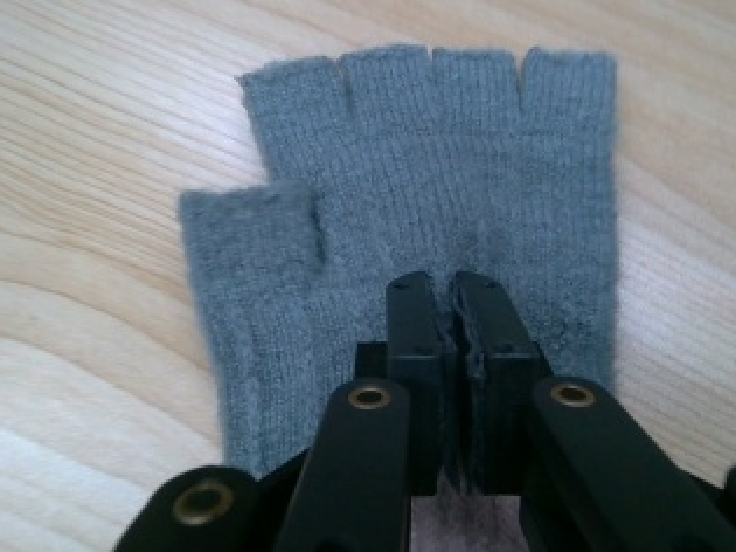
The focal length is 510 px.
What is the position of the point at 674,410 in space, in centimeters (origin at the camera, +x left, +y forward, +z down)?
(-7.4, 11.7, 3.2)

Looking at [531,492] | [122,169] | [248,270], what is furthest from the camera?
[122,169]

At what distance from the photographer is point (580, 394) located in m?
0.07

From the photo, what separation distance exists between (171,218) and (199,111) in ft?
0.11

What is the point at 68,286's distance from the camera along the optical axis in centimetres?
13.3

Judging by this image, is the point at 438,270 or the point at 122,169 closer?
the point at 438,270

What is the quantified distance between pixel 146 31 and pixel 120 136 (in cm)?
3.5

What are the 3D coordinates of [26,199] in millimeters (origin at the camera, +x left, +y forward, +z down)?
(90, 140, -20)

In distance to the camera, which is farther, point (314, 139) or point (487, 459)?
point (314, 139)

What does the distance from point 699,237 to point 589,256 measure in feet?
0.15

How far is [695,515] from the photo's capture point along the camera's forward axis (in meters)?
0.05

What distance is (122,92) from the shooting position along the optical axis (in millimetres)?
147

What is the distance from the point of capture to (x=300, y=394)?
0.10 meters

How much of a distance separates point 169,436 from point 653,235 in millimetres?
131

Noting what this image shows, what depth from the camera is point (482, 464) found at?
73mm

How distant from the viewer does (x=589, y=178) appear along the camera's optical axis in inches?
4.43

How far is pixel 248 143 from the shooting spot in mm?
140

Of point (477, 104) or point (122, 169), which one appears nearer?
point (477, 104)

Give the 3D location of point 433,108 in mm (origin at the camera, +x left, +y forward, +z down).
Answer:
(-16, 118, -39)

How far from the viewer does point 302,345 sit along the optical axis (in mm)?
101

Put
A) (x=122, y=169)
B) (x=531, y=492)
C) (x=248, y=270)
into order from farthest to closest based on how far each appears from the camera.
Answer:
1. (x=122, y=169)
2. (x=248, y=270)
3. (x=531, y=492)

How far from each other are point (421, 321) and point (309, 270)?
0.103 ft

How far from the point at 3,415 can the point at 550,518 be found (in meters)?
0.13
